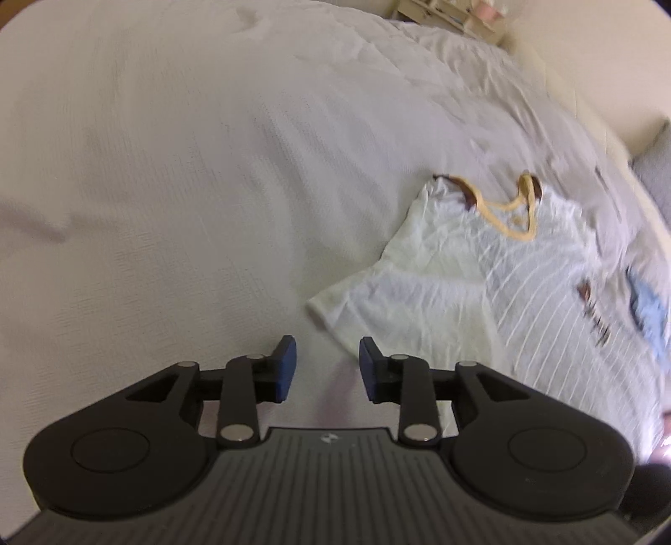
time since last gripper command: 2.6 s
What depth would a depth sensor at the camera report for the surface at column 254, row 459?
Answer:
2.1 inches
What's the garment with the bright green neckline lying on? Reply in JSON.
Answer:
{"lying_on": "bed", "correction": "the neckline is yellowish tan, not bright green"}
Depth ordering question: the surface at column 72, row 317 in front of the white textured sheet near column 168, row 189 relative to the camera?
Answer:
Yes
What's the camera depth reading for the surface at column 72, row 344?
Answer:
5.0 inches
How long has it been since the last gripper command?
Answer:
It's been 2.6 s since the last gripper command.
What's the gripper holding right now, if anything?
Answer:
Nothing, the jaws are open and empty.
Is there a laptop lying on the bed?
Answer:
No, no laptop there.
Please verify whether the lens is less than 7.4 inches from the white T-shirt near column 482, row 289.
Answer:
No
